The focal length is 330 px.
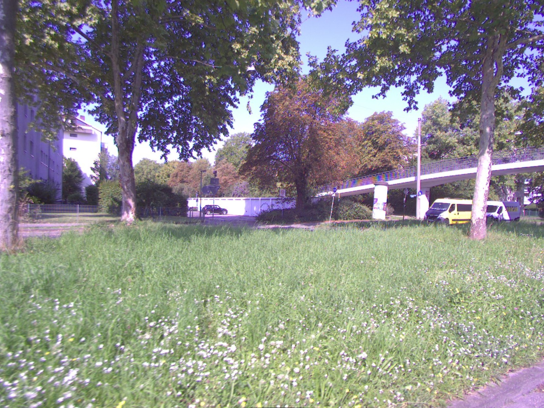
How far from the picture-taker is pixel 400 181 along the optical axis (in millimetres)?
42250

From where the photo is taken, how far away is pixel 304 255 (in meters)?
5.81

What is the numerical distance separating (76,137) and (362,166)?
58617 millimetres

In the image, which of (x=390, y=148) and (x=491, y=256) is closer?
(x=491, y=256)

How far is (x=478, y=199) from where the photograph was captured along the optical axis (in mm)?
10770

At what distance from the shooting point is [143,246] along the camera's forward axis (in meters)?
6.59

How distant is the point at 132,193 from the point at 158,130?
6.37 metres

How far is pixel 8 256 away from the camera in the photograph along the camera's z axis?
17.9 feet

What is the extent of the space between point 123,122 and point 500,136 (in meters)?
48.0

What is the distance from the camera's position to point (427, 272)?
16.2 feet

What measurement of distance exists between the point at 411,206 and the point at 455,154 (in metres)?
10.3

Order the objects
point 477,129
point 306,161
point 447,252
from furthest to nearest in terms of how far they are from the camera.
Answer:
point 306,161 > point 477,129 > point 447,252

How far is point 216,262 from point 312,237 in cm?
386

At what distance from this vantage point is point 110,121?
22.0 meters

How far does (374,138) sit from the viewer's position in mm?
49833

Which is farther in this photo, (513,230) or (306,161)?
(306,161)

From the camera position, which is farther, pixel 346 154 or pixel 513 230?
pixel 346 154

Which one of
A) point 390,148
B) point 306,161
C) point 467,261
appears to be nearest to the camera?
point 467,261

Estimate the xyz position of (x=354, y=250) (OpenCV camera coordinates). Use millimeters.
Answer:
(1576, 852, 6351)

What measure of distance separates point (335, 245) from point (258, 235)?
1841 millimetres

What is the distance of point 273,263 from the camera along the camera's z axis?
5105mm

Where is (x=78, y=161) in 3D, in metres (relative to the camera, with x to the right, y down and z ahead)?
(-40.47, -8.45, 71.19)

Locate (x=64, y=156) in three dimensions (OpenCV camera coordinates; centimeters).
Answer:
(-4107, -895, 6739)
